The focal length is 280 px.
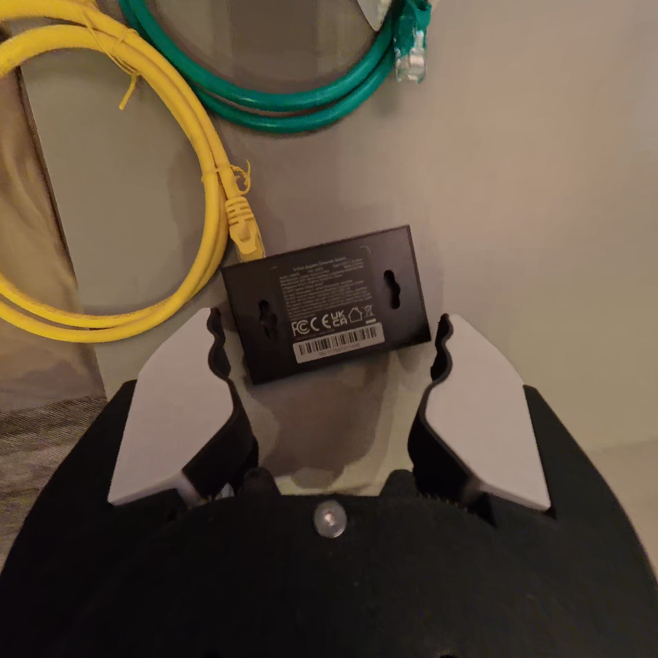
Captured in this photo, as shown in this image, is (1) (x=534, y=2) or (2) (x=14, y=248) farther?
(2) (x=14, y=248)

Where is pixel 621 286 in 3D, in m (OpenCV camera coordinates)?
(0.164, -0.024, 0.155)

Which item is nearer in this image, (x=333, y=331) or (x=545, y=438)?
(x=545, y=438)

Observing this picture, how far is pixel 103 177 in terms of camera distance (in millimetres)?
129

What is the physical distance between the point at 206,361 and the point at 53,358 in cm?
16.5

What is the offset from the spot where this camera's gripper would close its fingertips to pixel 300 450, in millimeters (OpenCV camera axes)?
(-16, 76, 8)

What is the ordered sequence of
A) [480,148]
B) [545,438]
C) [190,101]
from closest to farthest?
[545,438] < [190,101] < [480,148]

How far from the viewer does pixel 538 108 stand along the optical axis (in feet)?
0.462

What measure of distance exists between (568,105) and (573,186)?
4.0 centimetres

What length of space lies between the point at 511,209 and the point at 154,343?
0.197 meters

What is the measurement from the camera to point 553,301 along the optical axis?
0.153 metres

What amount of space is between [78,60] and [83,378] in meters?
0.182

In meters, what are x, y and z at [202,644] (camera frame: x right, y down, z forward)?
(-0.017, 0.042, 0.037)

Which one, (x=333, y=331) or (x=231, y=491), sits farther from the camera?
(x=231, y=491)

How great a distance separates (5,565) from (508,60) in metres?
0.241

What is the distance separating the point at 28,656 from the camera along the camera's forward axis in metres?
0.038

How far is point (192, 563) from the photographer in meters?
0.044

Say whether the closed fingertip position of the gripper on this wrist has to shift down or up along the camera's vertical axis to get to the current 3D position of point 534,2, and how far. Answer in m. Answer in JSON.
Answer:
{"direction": "up", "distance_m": 0.150}

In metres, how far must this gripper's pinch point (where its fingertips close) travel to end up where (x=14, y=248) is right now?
0.183

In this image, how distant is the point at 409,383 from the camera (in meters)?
0.152

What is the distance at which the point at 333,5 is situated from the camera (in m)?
0.129

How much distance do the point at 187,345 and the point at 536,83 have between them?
20.6 centimetres

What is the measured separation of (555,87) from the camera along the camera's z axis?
14.0 cm

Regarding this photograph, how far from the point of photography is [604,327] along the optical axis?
0.157 meters

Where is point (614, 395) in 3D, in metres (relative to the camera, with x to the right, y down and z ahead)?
(0.168, 0.039, 0.162)

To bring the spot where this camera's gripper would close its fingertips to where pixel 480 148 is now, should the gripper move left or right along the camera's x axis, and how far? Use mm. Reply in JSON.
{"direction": "right", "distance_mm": 77}

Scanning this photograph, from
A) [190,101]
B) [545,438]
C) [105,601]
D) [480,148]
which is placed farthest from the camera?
[480,148]
